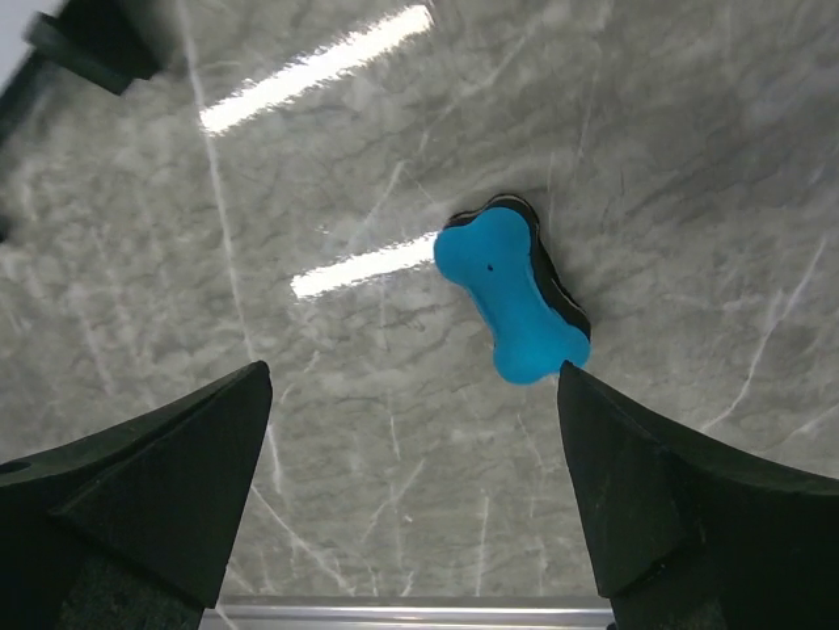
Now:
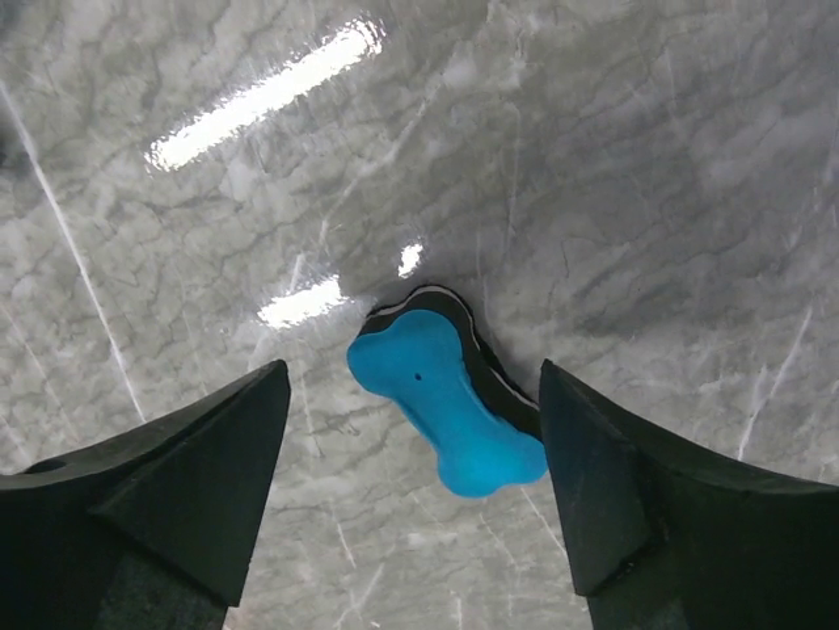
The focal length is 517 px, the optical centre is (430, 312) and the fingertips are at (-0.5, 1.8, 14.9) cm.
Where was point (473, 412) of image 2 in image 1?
[532, 302]
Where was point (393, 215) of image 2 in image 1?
[484, 132]
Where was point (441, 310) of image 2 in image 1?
[518, 209]
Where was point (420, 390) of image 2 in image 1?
[489, 281]
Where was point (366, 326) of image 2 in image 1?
[448, 225]
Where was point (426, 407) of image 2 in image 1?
[493, 297]
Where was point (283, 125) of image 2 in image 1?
[404, 48]
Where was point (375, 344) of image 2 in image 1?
[458, 236]
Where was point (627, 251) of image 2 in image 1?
[675, 176]
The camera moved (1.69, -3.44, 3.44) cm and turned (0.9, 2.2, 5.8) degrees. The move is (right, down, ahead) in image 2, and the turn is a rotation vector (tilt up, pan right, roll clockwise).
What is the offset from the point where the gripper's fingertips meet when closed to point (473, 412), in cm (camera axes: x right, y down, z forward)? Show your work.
In image 1: (532, 302)
Lens distortion: small
Without the rotation = (532, 302) rotated by (-0.9, -2.2, -5.8) degrees = (510, 301)
Shift in y = 301 - 412 = -111 px
Pixels from centre = 301 - 312 = -11 px
Depth = (focal length * move down - pixels from centre * move ahead) / shift = (517 * (-3.44) - (-11) * 3.44) / (-111) = (-1778.48 - (-37.84)) / (-111) = -1740.64 / (-111) = 15.7 cm
Right of the camera = (x - centre x) * depth / focal length = (473 - 430) * 15.7 / 517 = 1.3 cm
Down from the camera = (y - centre y) * depth / focal length = (412 - 312) * 15.7 / 517 = 3.0 cm
From the fingertips = (right, down, depth) - fingertips = (1.3, 3.0, 15.7) - (-0.5, 1.8, 14.9) = (1.8, 1.2, 0.8) cm
Is that point where the fingertips would close? maybe
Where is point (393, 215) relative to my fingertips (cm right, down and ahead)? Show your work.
In image 1: (484, 132)
Lens distortion: small
Without the rotation = (484, 132) rotated by (-0.9, -2.2, -5.8) degrees = (446, 138)
Shift in y = 138 - 215 = -77 px
Pixels from centre = 138 - 312 = -174 px
Depth = (focal length * move down - pixels from centre * move ahead) / shift = (517 * (-3.44) - (-174) * 3.44) / (-77) = (-1778.48 - (-598.56)) / (-77) = -1179.92 / (-77) = 15.3 cm
Right of the camera = (x - centre x) * depth / focal length = (393 - 430) * 15.3 / 517 = -1.1 cm
Down from the camera = (y - centre y) * depth / focal length = (215 - 312) * 15.3 / 517 = -2.9 cm
From the fingertips = (right, down, depth) - fingertips = (-1.1, -2.9, 15.3) - (-0.5, 1.8, 14.9) = (-0.6, -4.7, 0.4) cm
Is that point where the fingertips would close? no
